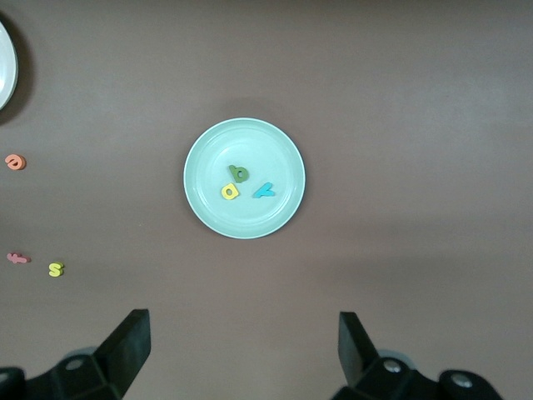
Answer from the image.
[request] Hey, how wide's the plate at (245, 172)? Tell me briefly.
[reply] Looks like 199 mm.
